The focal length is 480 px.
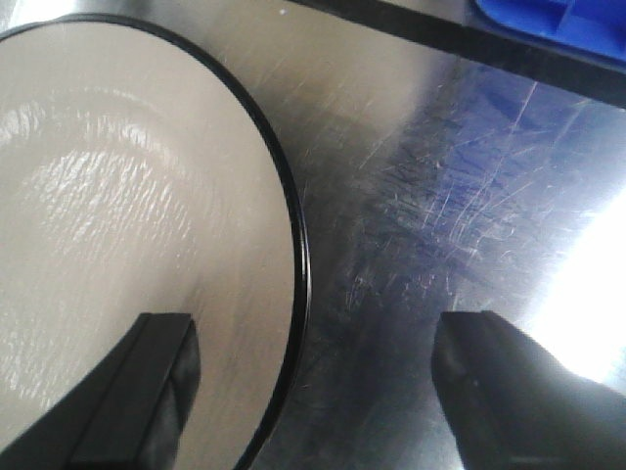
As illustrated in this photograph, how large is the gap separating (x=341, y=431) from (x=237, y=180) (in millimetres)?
124

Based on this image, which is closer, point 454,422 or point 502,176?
point 454,422

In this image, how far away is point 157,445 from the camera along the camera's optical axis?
0.078 meters

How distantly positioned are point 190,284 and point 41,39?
0.131 metres

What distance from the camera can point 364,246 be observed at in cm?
23.6

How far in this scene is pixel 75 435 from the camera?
7.0 cm

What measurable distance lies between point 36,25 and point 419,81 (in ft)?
0.598

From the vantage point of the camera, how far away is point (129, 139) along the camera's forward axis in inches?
8.74

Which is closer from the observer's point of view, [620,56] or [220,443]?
[220,443]

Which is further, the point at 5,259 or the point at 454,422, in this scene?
the point at 5,259

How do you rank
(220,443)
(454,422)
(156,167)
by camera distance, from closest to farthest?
1. (454,422)
2. (220,443)
3. (156,167)

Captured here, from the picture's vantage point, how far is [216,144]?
19.2cm

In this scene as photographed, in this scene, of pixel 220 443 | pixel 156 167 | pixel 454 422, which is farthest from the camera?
pixel 156 167

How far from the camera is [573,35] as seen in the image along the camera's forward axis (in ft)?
0.758

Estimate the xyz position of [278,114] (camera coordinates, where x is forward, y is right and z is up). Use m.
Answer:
(0.257, -0.018, 0.056)

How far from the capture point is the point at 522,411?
7.5cm

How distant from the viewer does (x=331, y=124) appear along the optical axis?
0.251 m

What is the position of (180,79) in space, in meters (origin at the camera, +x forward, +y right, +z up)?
(0.196, -0.053, 0.056)

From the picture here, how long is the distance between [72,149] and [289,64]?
11.7 cm

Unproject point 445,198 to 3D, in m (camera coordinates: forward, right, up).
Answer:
(0.234, 0.064, 0.010)

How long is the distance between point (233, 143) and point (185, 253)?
5.6 cm

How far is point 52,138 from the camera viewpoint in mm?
233

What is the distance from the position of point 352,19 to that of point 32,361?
0.755 feet
